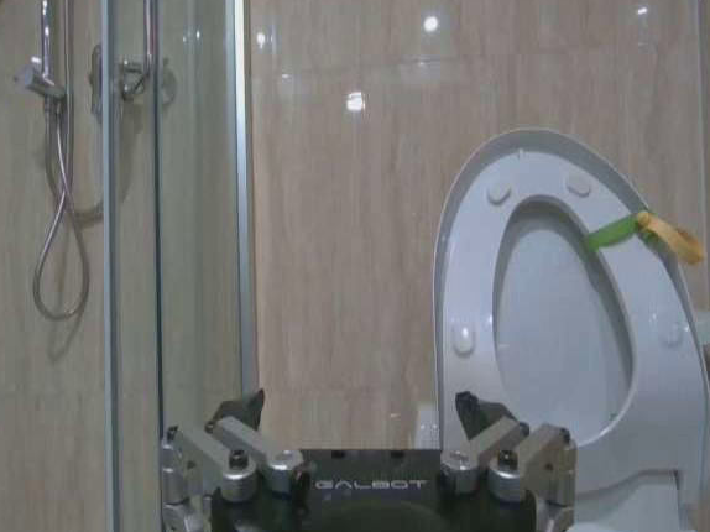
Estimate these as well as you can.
> What's the camera's distance to the point at 428,243?
98.9cm
> How far does the point at 557,373 lie from the point of view of this shot?
65.9cm
> depth from camera for the lid at 559,321
67.7cm
